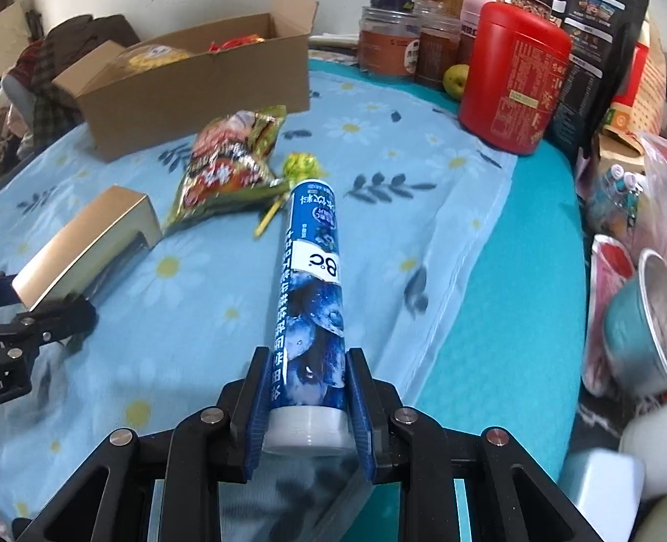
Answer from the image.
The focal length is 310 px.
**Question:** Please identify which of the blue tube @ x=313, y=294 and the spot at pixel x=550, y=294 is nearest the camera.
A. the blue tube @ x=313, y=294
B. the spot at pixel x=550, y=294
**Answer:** A. the blue tube @ x=313, y=294

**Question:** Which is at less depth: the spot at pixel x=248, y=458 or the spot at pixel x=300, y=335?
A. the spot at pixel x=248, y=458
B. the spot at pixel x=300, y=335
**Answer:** A. the spot at pixel x=248, y=458

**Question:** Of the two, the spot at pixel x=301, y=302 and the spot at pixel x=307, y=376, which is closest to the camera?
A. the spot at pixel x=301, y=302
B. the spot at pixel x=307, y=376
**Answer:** B. the spot at pixel x=307, y=376

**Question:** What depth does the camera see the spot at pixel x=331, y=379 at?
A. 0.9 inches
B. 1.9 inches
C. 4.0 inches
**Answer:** C. 4.0 inches

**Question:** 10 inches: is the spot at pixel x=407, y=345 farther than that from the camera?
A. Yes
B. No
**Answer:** B. No

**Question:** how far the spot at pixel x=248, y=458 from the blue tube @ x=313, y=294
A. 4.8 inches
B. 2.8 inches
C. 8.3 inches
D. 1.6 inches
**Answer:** B. 2.8 inches

